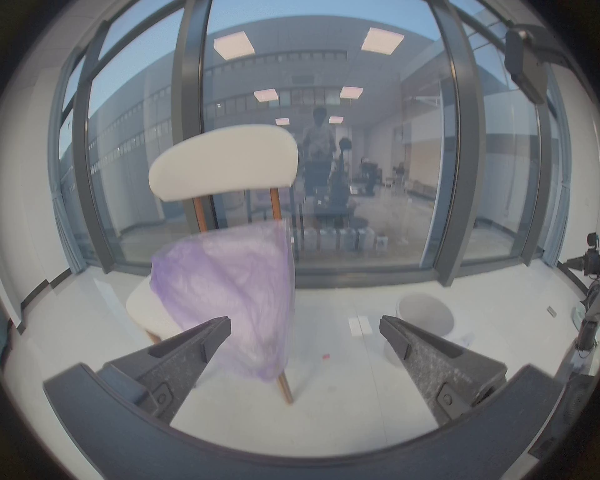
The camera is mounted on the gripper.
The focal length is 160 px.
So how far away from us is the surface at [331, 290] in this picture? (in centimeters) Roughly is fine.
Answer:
About 93cm from the camera.
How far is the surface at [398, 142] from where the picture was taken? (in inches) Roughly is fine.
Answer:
I'd estimate 27in.
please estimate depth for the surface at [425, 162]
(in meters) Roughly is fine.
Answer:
Its depth is about 0.69m.
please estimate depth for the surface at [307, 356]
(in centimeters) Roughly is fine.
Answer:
Estimated at 58cm.
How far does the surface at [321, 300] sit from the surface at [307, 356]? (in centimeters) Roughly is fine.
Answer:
About 33cm, straight-line.
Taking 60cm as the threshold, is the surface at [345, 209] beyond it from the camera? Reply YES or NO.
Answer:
YES
